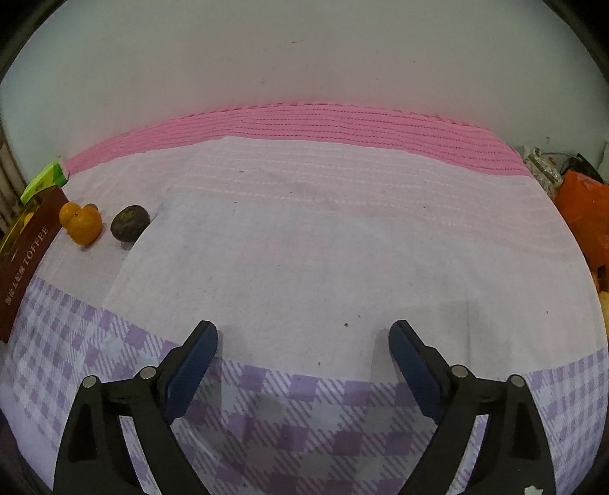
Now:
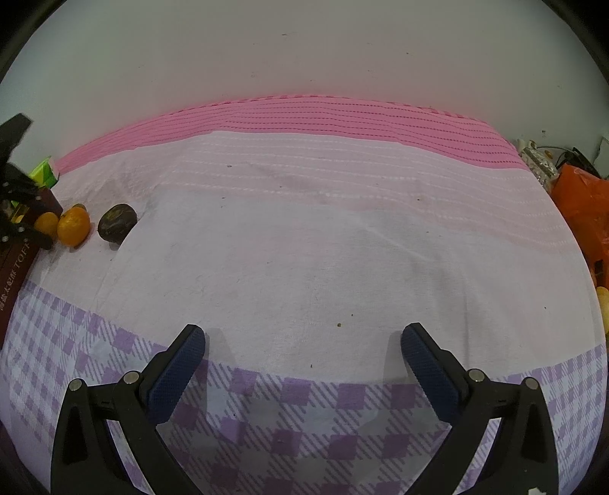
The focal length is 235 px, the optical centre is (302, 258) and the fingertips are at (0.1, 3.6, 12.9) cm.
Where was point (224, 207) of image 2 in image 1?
[236, 211]
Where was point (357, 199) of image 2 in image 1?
[364, 206]
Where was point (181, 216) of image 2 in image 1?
[194, 218]
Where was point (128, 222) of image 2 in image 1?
[141, 223]
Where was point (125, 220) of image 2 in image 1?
[137, 220]
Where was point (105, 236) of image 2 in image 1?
[118, 235]
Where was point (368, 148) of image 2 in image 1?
[375, 156]
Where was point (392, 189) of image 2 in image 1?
[398, 197]
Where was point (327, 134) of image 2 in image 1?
[335, 142]
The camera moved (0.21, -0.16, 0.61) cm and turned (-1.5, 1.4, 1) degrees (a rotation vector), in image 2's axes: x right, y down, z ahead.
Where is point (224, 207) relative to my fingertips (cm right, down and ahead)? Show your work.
In image 1: (236, 211)
Lens distortion: small
Without the rotation = (236, 211) rotated by (1.5, -1.4, -1) degrees = (228, 205)
Parallax in x = 228 - 224 = 4 px, too small to triangulate
Depth: about 16.6 cm
Right of the camera: about -5.9 cm
Down from the camera: about -3.8 cm
From the fingertips = (right, down, depth) - fingertips = (-5.9, -3.8, 16.6) - (0.1, 3.6, 12.9) = (-6.0, -7.4, 3.7) cm
Is that point where the fingertips would close? no
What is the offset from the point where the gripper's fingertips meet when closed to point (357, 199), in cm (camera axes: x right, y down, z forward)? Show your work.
In image 1: (364, 206)
Lens distortion: small
Without the rotation = (364, 206) rotated by (1.5, -1.4, -1) degrees = (357, 199)
Parallax in x = 357 - 357 = 0 px, too small to triangulate
Depth: about 16.7 cm
Right of the camera: about 4.1 cm
Down from the camera: about -4.3 cm
From the fingertips = (right, down, depth) - fingertips = (4.1, -4.3, 16.7) - (0.1, 3.6, 12.9) = (4.0, -7.9, 3.8) cm
Is that point where the fingertips would close? no
